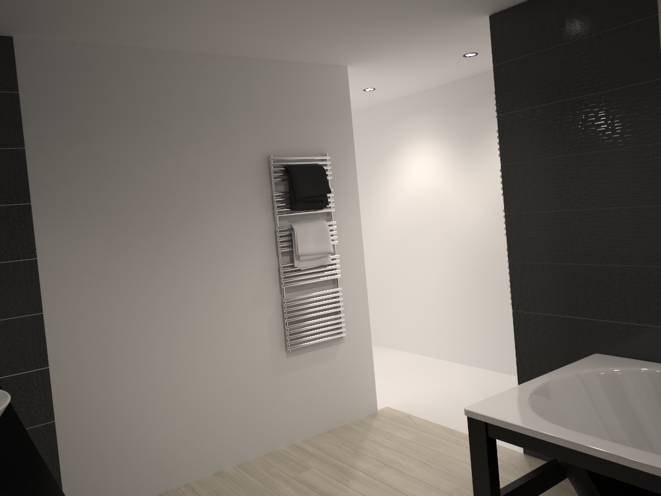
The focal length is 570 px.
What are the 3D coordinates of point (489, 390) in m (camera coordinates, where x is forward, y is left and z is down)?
(4.47, -1.24, 1.26)

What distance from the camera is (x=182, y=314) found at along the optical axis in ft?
11.0

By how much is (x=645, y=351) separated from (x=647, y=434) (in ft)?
1.26

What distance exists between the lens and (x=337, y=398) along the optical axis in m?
3.99

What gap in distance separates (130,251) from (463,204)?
2.96 meters

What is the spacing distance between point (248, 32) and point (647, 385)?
8.71ft

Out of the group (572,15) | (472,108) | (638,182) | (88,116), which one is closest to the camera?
(638,182)

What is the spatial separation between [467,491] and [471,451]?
82cm

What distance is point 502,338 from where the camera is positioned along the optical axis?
484cm

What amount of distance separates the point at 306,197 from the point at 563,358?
5.89 feet

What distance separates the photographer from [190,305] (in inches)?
133

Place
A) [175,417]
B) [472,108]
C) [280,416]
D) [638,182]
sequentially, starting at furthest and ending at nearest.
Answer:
[472,108] → [280,416] → [175,417] → [638,182]

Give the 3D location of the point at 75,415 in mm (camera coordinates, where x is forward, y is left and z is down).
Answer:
(2997, 1337, 976)

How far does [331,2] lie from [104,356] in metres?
2.19

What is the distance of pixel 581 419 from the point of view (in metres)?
2.53

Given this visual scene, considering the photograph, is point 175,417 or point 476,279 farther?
point 476,279

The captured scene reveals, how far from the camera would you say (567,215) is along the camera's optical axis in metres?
2.96

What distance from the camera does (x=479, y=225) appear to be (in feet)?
16.1

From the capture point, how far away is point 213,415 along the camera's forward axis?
11.3 feet

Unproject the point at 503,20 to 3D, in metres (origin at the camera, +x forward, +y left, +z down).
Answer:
(3.15, -0.95, -1.15)

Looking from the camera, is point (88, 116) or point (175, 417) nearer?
point (88, 116)

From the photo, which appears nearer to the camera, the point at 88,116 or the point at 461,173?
the point at 88,116

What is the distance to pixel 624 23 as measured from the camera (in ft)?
8.64
